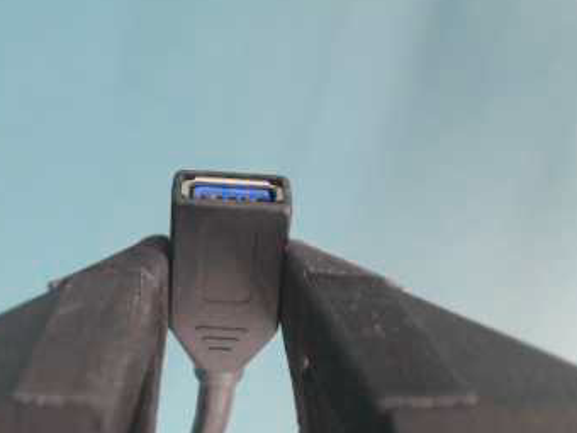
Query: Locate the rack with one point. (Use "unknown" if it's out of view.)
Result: unknown
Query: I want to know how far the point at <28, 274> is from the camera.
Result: 13.3 inches
